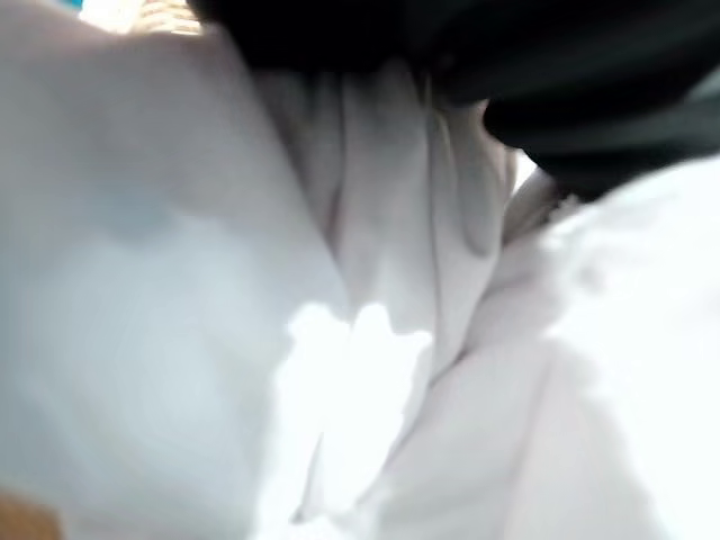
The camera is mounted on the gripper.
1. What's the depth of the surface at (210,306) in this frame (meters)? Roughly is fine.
approximately 0.06 m
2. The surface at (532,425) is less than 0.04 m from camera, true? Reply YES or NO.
NO
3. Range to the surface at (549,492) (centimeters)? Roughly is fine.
approximately 8 cm
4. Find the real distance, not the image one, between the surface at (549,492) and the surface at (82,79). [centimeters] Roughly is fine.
approximately 12 cm
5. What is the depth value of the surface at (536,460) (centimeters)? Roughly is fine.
approximately 8 cm
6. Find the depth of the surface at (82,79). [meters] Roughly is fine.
approximately 0.06 m
